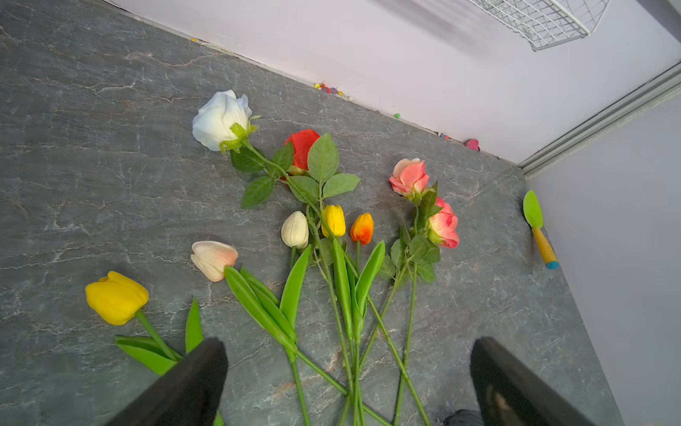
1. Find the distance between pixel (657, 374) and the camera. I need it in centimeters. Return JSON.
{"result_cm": 48.6}
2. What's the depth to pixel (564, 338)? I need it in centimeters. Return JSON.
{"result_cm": 53.2}
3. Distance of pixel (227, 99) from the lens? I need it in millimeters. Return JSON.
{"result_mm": 316}
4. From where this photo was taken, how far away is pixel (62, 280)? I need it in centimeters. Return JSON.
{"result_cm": 25.2}
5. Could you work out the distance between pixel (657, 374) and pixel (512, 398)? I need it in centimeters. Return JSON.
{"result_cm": 71.6}
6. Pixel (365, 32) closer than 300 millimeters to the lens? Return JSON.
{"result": false}
